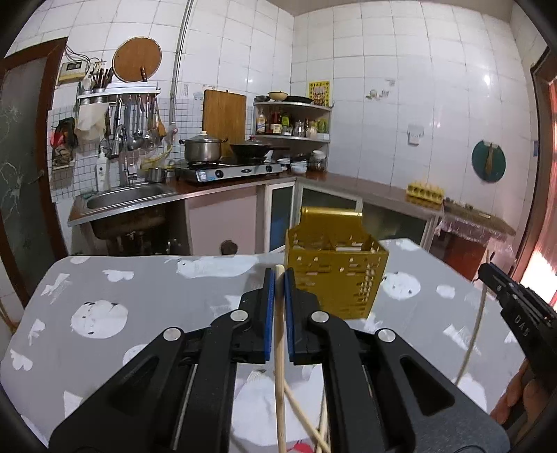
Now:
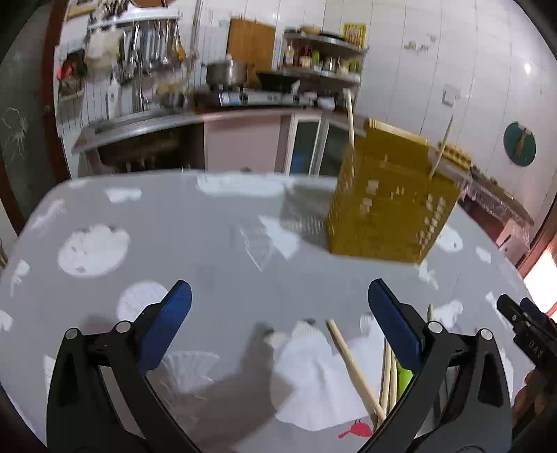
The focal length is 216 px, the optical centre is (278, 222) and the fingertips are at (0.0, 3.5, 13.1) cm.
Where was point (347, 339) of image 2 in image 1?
[290, 382]
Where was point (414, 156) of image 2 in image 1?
[347, 230]
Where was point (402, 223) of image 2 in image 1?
[337, 290]
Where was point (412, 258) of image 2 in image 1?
[357, 314]
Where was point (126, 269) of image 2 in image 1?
[128, 333]
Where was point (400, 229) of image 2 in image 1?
[337, 294]
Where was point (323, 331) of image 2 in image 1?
[271, 377]
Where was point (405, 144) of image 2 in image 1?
[339, 221]
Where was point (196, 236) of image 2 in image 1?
[178, 310]
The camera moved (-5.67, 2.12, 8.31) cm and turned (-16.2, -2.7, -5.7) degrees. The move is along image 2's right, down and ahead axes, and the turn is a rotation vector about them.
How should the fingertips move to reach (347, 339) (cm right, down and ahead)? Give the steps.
In image 1: (290, 382)
Lens distortion: too large to triangulate
Depth ≈ 17.8 cm
Right of the camera ≈ 6.7 cm
Down from the camera ≈ 11.3 cm
From the fingertips = (right, down, depth) - fingertips = (6.7, 11.3, 17.8) - (0.0, 3.5, 13.1) = (6.7, 7.8, 4.7) cm
Between the fingers? no
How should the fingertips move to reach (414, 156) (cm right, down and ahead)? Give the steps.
In image 1: (347, 230)
Lens distortion: too large to triangulate
Depth ≈ 25.5 cm
Right of the camera ≈ 19.6 cm
Down from the camera ≈ -9.4 cm
From the fingertips = (right, down, depth) - fingertips = (19.6, -9.4, 25.5) - (0.0, 3.5, 13.1) = (19.6, -12.9, 12.4) cm
Between the fingers? no
